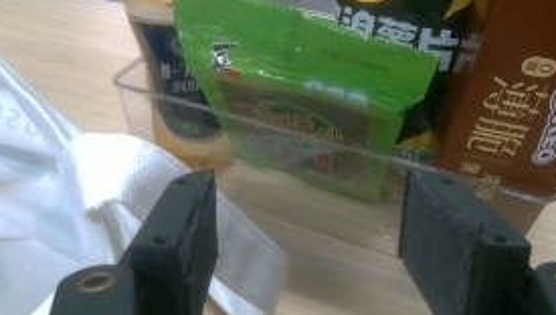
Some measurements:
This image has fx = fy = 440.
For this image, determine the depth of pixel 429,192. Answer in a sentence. It's about 88 millimeters away.
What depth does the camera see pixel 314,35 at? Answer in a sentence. It's about 182 millimeters away.
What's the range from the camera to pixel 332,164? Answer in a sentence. I'd say 242 millimeters.
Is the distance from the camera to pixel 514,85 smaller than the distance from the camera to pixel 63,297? no
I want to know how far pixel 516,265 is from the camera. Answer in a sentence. It's roughly 69 millimeters from the lens.
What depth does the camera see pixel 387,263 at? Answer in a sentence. The depth is 265 millimeters.
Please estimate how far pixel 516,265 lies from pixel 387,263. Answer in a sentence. I'd say 203 millimeters.
